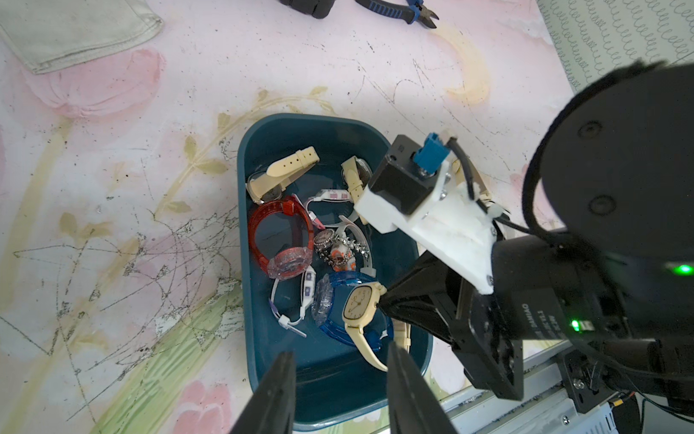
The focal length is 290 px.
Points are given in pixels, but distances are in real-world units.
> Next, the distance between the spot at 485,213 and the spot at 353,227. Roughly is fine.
~150 mm
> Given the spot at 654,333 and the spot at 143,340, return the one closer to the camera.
the spot at 654,333
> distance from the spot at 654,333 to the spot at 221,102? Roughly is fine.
~369 mm
